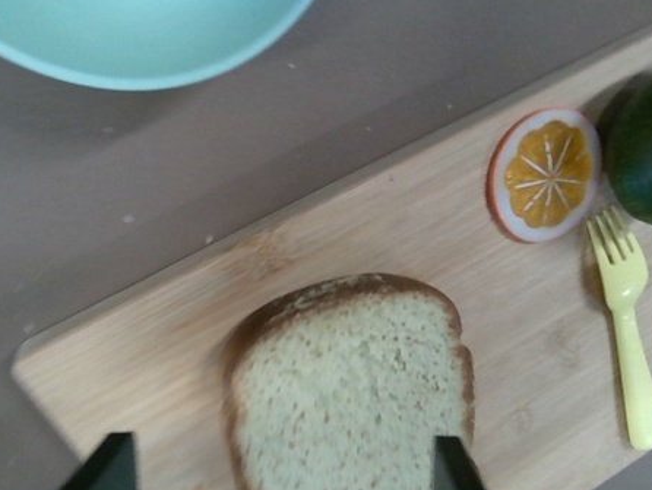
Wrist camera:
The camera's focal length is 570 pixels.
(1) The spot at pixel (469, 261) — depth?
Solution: 0.250 meters
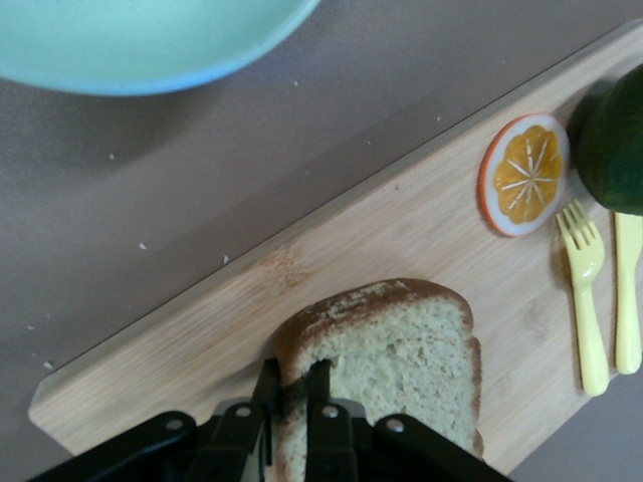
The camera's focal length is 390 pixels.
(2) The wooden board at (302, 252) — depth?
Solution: 0.154 meters
